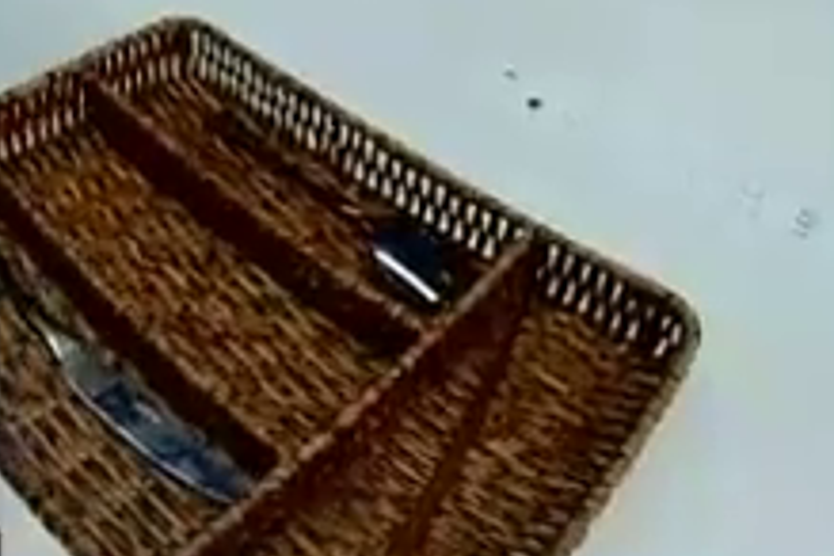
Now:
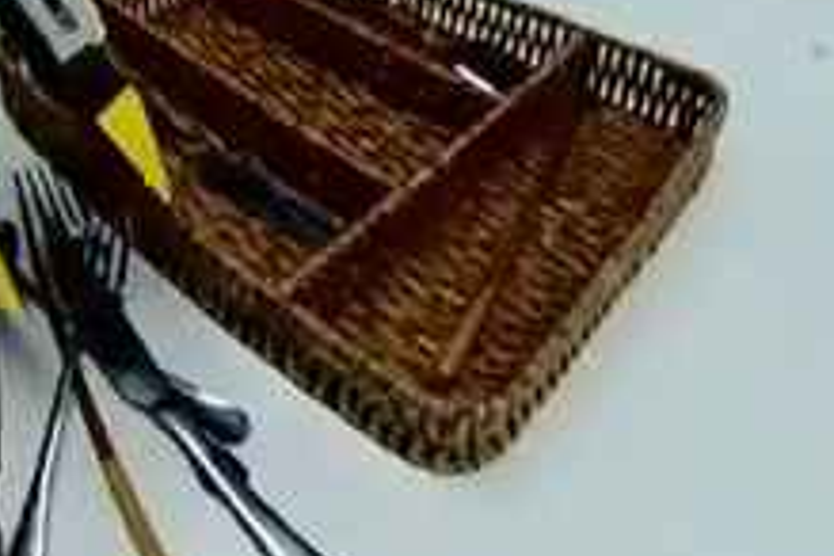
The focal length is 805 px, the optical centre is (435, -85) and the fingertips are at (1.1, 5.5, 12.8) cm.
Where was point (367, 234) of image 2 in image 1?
[252, 508]
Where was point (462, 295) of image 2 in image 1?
out of view
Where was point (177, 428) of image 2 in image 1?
out of view
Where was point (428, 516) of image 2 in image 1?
out of view
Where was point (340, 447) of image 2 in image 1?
out of view
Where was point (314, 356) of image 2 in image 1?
out of view
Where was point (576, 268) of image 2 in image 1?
[504, 533]
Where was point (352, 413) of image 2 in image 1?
out of view
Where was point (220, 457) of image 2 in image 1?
out of view
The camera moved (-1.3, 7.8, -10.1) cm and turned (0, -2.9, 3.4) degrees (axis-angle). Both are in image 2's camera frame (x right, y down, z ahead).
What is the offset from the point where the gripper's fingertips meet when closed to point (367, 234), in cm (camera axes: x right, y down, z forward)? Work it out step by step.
Match in image 1: (252, 508)
Lens distortion: too large to triangulate
Depth by eye: about 32.1 cm
Right of the camera: about -2.9 cm
Down from the camera: about 13.5 cm
Offset = (right, down, depth) - fingertips = (-2.9, 13.5, 32.1) - (1.1, 5.5, 12.8) = (-4.0, 8.0, 19.3) cm
Would the fingertips close on that exact spot? no
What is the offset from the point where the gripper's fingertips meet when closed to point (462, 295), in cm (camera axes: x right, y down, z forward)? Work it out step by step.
Match in image 1: out of view, so can't triangulate
Depth by eye: about 33.7 cm
Right of the camera: about 1.2 cm
Down from the camera: about 17.3 cm
Offset = (right, down, depth) - fingertips = (1.2, 17.3, 33.7) - (1.1, 5.5, 12.8) = (0.1, 11.8, 20.9) cm
Would the fingertips close on that exact spot? no
